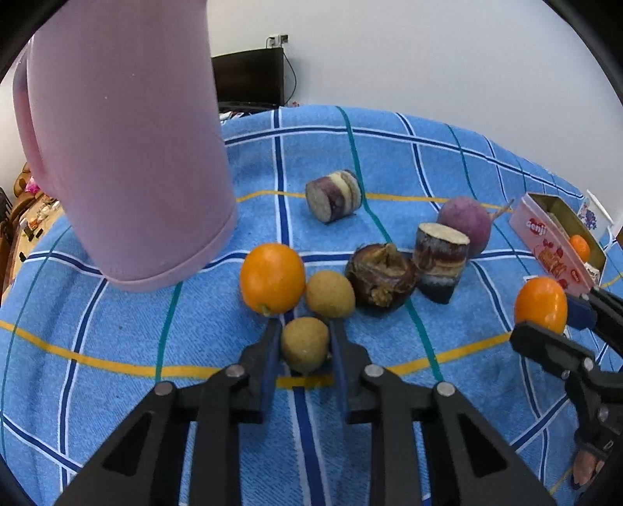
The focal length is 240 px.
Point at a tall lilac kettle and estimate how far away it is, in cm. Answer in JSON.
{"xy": [150, 204], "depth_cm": 10.8}
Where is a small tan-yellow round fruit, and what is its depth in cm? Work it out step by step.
Location: (303, 336)
Edge pixels: (281, 345), (328, 345)
Apparent size = 328 - 281 = 47 px
Real size: about 2.1 cm
Distance = focal length * real size / apparent size = 240 * 2.1 / 47 = 10.7 cm
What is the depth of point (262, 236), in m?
0.171
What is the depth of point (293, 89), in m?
1.301
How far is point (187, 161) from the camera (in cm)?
11.4
